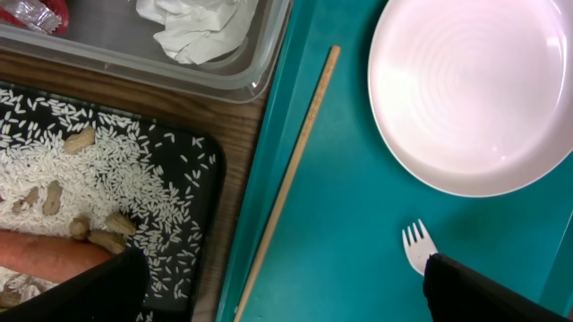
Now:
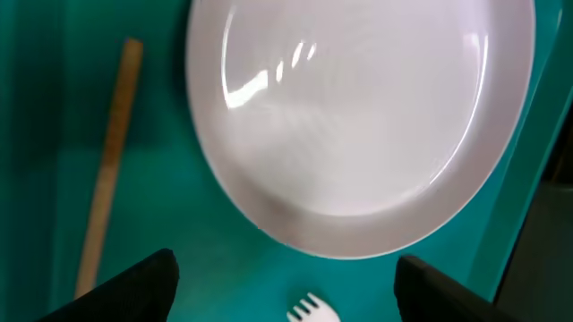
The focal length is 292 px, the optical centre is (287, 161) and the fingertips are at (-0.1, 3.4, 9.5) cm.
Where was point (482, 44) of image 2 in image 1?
[562, 47]
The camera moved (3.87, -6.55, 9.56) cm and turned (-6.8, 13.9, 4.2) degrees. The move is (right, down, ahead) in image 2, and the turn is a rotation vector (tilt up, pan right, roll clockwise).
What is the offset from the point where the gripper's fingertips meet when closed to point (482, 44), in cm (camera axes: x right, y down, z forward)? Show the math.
Match in image 1: (562, 47)
Lens distortion: small
Without the rotation = (562, 47) rotated by (6.8, -13.9, -4.2) degrees = (453, 13)
Parallax in y = 13 − 44 = -31 px
Pixels from centre = 13 − 161 = -148 px
Depth = (focal length × move down − pixels from centre × move ahead) / parallax = (292 × (-6.55) − (-148) × 9.56) / (-31) = (-1912.6 − (-1414.88)) / (-31) = -497.72 / (-31) = 16.1 cm
Right of the camera ≈ 10.9 cm
Down from the camera ≈ -6.6 cm
Offset = (right, down, depth) − fingertips = (10.9, -6.6, 16.1) − (-0.1, 3.4, 9.5) = (11.0, -10.0, 6.6) cm
Is that point where the fingertips would close? no
